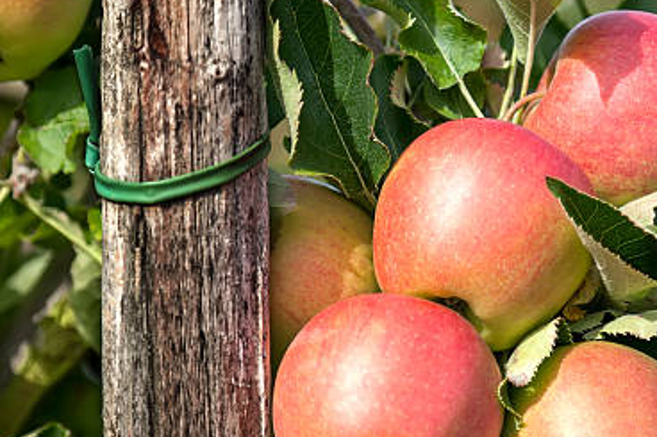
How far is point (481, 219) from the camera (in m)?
1.483
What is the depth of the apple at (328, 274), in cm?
150.6
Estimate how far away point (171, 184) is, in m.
1.464
